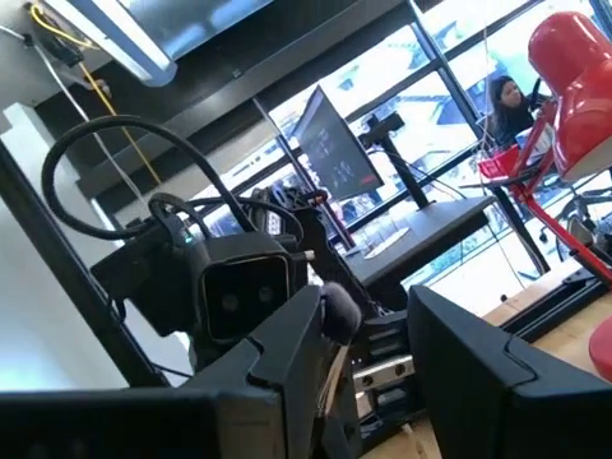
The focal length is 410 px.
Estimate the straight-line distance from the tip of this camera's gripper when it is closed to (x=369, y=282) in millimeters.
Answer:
974

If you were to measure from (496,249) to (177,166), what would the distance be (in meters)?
2.70

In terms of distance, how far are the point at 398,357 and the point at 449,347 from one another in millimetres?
159

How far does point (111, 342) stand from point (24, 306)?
2567 millimetres

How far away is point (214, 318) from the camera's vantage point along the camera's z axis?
0.682 ft

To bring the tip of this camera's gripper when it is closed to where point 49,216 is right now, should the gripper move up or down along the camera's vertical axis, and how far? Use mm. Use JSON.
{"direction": "up", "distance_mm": 38}

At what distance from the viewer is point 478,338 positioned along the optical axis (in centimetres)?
7.3

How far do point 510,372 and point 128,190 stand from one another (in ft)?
11.59

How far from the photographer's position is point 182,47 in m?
3.20

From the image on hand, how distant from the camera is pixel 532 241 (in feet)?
8.80

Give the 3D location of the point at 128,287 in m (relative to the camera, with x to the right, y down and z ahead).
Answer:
(-0.105, 0.034, 0.250)

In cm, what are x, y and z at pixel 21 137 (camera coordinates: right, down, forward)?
(-215.3, -70.1, 324.6)

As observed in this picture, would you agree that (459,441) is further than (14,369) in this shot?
No

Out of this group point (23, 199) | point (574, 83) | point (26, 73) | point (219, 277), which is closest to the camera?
point (219, 277)

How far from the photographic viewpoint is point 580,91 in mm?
323

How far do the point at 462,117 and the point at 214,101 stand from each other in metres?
2.09

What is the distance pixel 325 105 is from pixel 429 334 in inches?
44.24

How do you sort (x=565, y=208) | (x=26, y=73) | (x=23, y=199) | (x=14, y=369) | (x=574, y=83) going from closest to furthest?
1. (x=574, y=83)
2. (x=23, y=199)
3. (x=14, y=369)
4. (x=565, y=208)
5. (x=26, y=73)

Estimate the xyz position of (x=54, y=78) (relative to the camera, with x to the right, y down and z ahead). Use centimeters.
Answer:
(-186.7, -112.4, 317.1)

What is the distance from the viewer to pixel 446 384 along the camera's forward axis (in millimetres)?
78

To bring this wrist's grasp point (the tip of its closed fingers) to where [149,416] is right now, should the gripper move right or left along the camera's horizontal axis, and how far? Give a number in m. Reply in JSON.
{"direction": "left", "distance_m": 0.031}

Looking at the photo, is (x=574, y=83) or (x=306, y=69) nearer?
(x=574, y=83)

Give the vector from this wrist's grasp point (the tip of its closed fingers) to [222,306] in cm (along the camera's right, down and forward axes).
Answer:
(-5.8, 1.9, 9.9)

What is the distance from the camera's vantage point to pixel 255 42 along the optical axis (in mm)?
3414

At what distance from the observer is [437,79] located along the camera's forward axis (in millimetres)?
3478

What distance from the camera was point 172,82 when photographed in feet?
11.16

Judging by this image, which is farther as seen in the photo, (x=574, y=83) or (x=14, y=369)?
(x=14, y=369)
